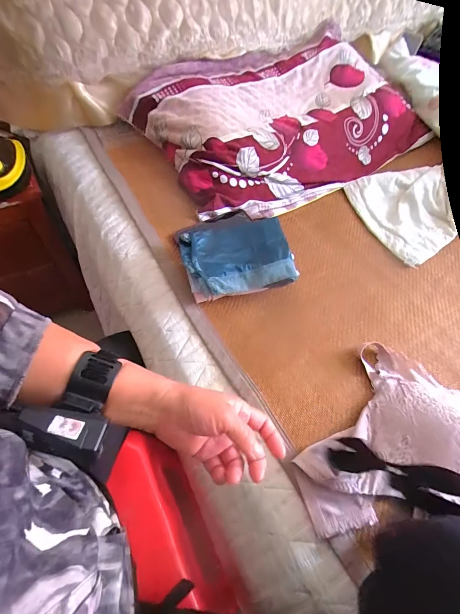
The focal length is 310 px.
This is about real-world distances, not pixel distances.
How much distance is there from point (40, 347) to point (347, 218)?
601mm

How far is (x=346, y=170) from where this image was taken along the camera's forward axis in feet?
2.347

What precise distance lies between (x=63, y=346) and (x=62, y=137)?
68.6 centimetres

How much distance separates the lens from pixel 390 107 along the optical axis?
0.753m

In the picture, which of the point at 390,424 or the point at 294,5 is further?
the point at 294,5

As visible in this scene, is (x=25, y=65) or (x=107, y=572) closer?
(x=107, y=572)

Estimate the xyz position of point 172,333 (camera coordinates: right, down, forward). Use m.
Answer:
(-0.093, 0.042, 0.505)

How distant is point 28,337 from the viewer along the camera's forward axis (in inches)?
10.49

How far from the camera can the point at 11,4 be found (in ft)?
1.918

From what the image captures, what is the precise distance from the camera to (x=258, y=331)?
49.7cm

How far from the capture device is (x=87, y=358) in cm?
28.3

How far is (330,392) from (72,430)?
32.6 centimetres

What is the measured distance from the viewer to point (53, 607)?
128 millimetres

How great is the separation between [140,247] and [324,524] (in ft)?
1.669

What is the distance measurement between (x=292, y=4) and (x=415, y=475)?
1.054 meters

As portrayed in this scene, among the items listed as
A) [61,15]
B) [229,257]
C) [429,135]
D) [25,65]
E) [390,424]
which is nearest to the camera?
[390,424]

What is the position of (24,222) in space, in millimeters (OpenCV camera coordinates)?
(-518, -213, 788)

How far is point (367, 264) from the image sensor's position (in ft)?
1.907

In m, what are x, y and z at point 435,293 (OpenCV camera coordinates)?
(0.361, -0.024, 0.549)

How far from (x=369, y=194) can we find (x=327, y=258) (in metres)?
0.212

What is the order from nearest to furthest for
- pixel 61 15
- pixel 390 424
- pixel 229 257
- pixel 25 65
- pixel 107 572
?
pixel 107 572 < pixel 390 424 < pixel 229 257 < pixel 61 15 < pixel 25 65

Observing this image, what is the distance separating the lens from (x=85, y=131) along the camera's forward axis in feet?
2.394

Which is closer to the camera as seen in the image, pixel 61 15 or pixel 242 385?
pixel 242 385
